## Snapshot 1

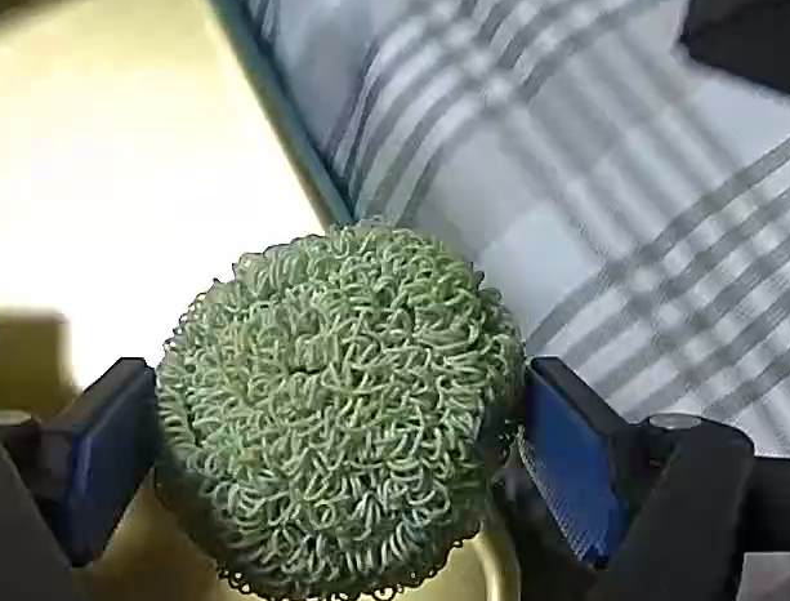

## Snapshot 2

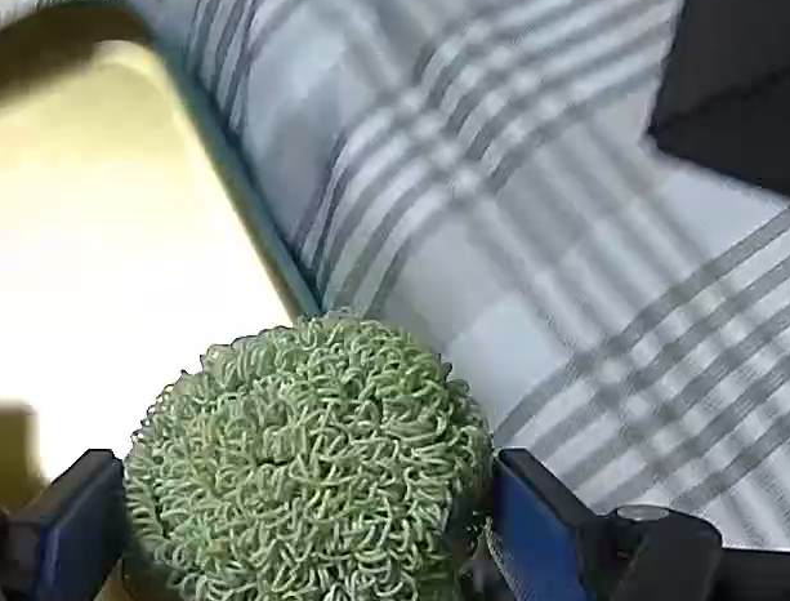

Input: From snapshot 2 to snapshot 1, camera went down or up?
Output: down
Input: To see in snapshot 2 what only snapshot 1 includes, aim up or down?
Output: down
